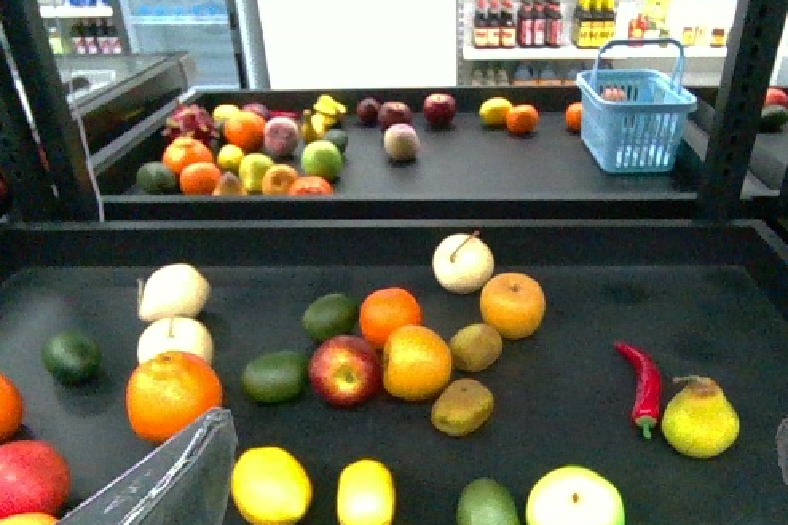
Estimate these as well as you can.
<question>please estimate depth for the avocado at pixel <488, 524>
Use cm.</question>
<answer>53.9 cm</answer>
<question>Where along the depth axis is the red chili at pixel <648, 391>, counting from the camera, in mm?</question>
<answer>726 mm</answer>
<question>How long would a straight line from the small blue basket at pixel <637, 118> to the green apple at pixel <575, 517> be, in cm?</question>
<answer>108.7 cm</answer>
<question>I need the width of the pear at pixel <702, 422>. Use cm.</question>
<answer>7.8 cm</answer>
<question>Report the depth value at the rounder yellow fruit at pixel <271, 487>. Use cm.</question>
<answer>56.5 cm</answer>
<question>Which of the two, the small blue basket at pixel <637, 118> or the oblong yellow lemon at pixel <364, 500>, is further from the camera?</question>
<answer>the small blue basket</answer>
